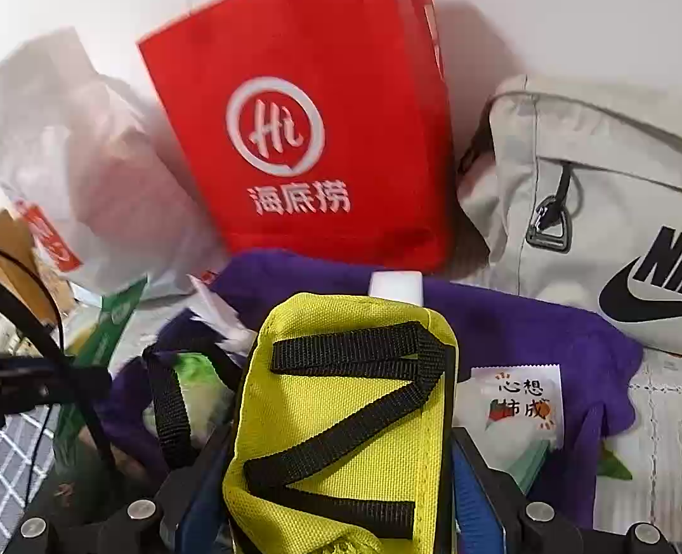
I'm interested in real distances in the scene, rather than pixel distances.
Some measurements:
From the point at column 59, row 87 to the point at column 398, row 476 it is 401 mm.
Relative to the camera, the point at column 416, row 59 is deeper than the point at column 92, row 379 by 73 mm.
In this photo, of the point at column 398, row 476 and the point at column 59, row 87, the one closer to the camera is the point at column 398, row 476.
